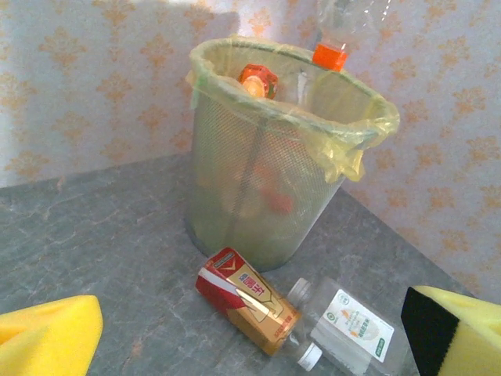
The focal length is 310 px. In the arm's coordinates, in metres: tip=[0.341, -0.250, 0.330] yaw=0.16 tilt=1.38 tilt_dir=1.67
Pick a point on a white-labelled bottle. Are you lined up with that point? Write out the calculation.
White-labelled bottle: pixel (354, 336)
Spot straight below the gripper: below the image
Error right in the image ≈ 0.212 m
Error up in the image ≈ 0.146 m
Image right, in the arm's axes = (cos(yaw), sin(yaw)) = (cos(0.16), sin(0.16)) = (0.987, 0.159)
Image up, in the arm's axes = (-sin(yaw), cos(yaw)) = (-0.159, 0.987)
Move = error right · image right + error up · image up = 0.212 · (0.987, 0.159) + 0.146 · (-0.159, 0.987) = (0.186, 0.178) m
New position = tip + move = (0.341, -0.250) + (0.186, 0.178) = (0.527, -0.072) m
Distance to move = √(0.186² + 0.178²) = 0.257 m
Lined up (within 0.02 m)? 0.257 ≥ 0.02, so no
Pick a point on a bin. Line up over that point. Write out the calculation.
Bin: pixel (272, 160)
Spot straight below the gripper: below the image
Error right in the image ≈ 0.050 m
Error up in the image ≈ 0.238 m
Image right, in the arm's axes = (cos(yaw), sin(yaw)) = (cos(0.16), sin(0.16)) = (0.987, 0.159)
Image up, in the arm's axes = (-sin(yaw), cos(yaw)) = (-0.159, 0.987)
Move = error right · image right + error up · image up = 0.050 · (0.987, 0.159) + 0.238 · (-0.159, 0.987) = (0.012, 0.243) m
New position = tip + move = (0.341, -0.250) + (0.012, 0.243) = (0.353, -0.007) m
Distance to move = √(0.012² + 0.243²) = 0.243 m
Lined up before the move (within 0.02 m)? 0.243 ≥ 0.02, so no
